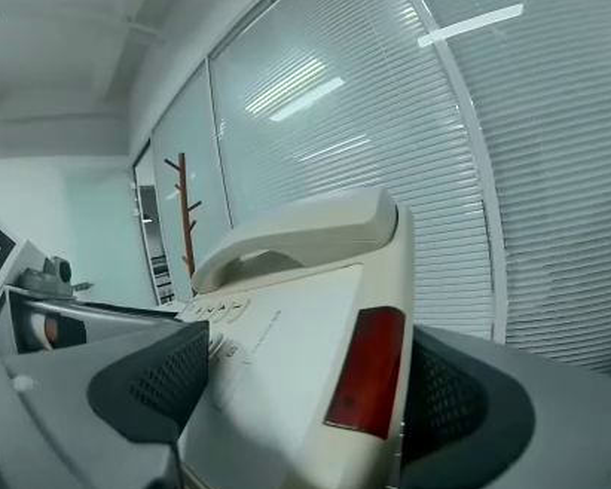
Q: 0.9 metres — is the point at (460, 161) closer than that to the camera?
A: Yes
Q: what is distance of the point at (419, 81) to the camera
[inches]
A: 23.0 inches
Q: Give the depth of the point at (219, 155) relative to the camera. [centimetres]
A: 127.4 centimetres
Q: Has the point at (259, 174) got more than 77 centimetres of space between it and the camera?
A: Yes
